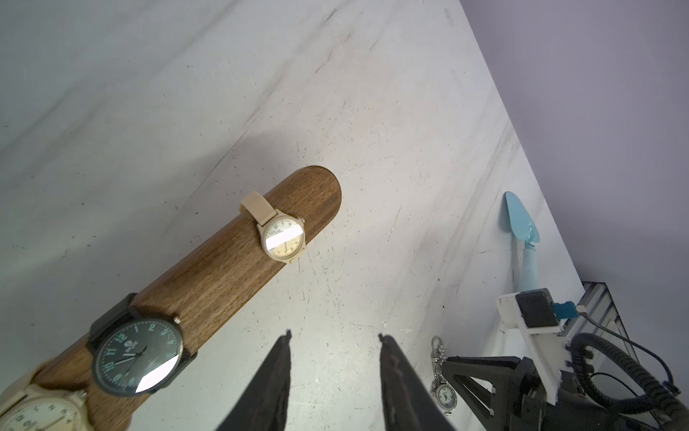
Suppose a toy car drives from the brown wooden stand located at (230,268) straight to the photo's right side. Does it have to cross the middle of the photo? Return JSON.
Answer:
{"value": "yes"}
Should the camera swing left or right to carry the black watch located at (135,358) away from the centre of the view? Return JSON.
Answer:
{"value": "right"}
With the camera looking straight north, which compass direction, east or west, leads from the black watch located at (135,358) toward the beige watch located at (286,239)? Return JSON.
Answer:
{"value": "east"}
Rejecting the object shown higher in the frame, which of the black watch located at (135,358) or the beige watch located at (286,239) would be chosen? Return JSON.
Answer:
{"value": "the black watch"}
